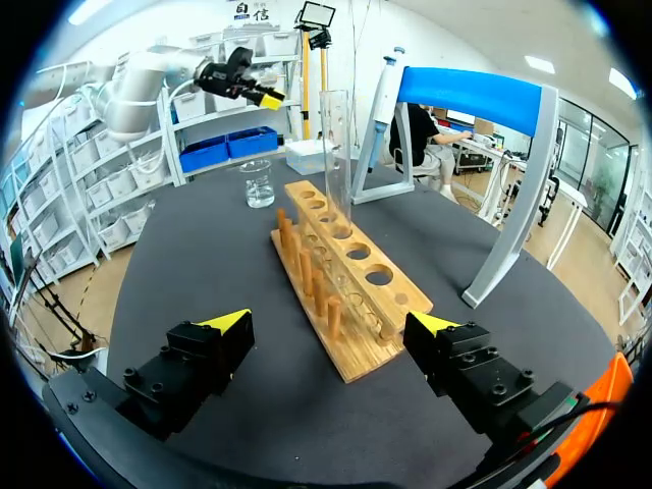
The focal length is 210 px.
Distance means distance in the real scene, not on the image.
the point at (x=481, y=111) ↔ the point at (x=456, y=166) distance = 3.1 m
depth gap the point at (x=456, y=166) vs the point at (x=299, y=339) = 2.4 m
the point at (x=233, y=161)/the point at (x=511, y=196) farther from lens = the point at (x=511, y=196)
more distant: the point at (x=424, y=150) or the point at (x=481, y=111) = the point at (x=424, y=150)
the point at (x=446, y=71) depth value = 0.2 m
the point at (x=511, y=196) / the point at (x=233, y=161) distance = 3.3 m
